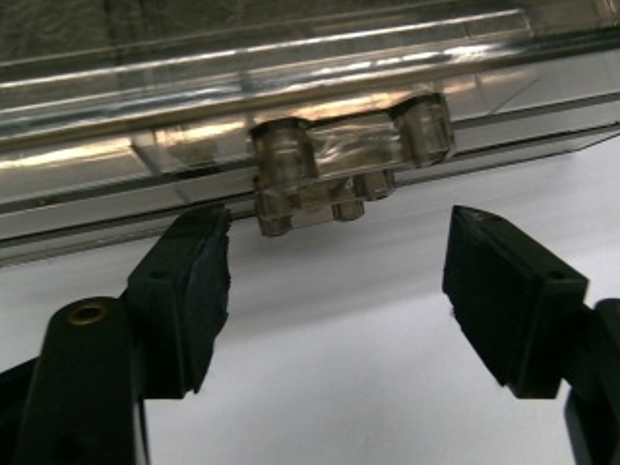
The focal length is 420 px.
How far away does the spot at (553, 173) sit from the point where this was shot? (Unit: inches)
6.7 in
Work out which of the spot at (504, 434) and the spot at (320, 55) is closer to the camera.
the spot at (320, 55)
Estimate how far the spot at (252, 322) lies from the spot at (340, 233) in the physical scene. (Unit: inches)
1.8 in
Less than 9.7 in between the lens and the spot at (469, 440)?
yes
